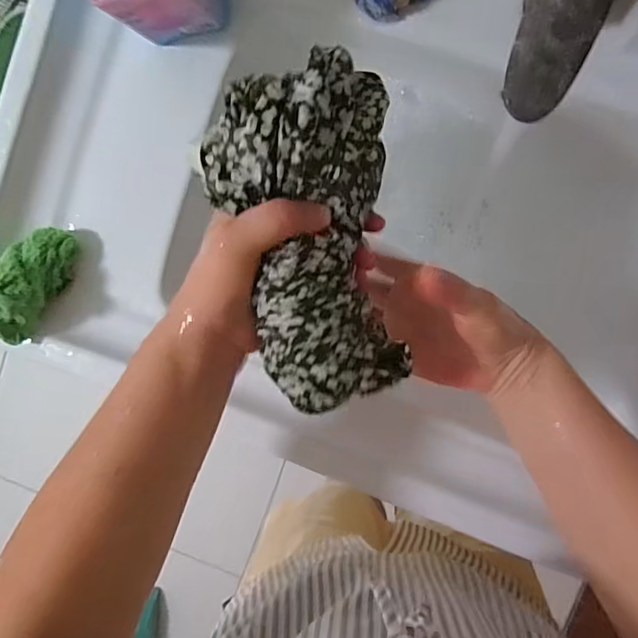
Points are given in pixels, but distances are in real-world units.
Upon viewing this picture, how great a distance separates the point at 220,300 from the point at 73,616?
0.593 ft

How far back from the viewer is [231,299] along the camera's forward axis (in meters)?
0.291

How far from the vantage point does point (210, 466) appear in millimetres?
1561

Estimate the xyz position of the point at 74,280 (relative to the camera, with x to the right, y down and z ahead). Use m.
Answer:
(-0.212, -0.036, 0.469)

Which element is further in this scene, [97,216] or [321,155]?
[97,216]

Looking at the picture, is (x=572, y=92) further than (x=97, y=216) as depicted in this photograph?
No

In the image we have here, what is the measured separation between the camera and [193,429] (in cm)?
31.5

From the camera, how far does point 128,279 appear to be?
49.1 cm

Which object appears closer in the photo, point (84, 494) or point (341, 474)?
point (84, 494)

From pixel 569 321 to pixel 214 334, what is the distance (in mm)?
364

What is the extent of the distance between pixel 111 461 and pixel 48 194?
0.921ft

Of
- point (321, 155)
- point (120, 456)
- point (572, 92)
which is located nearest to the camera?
point (321, 155)

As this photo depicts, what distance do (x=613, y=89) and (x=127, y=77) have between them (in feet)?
1.351

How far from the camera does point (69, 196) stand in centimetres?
47.0

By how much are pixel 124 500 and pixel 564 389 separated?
27.8 cm

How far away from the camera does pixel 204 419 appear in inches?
12.60

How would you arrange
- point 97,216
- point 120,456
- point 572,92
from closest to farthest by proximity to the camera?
1. point 120,456
2. point 572,92
3. point 97,216

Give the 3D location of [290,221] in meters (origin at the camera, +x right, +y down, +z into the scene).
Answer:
(-0.015, -0.054, 0.277)

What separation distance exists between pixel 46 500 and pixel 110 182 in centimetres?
28.7

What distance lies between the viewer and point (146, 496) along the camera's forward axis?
1.008ft

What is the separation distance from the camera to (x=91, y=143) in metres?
0.465

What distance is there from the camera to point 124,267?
487mm

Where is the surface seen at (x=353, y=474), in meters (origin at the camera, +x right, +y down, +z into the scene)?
(0.030, 0.124, 0.416)
